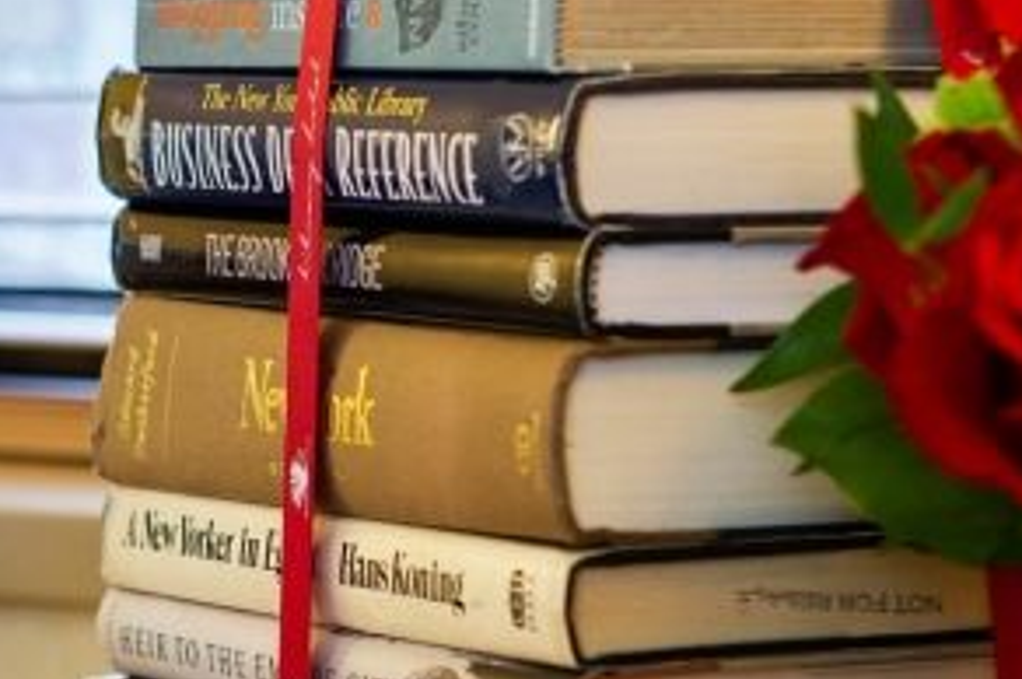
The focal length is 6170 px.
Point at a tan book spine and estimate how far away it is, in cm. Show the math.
Location: (372, 428)
Endpoints: (103, 386), (558, 442)
Apparent size = √((558 - 103)² + (442 - 386)²) = 458 px
Actual size ≈ 12.1 cm
Depth = focal length × actual size / apparent size = 6170 × 12.1 / 458 = 163.0 cm
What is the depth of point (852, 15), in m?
1.60
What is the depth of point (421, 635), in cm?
162.0
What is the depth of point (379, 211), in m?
1.64
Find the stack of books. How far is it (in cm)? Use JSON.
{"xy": [568, 477], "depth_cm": 156.1}
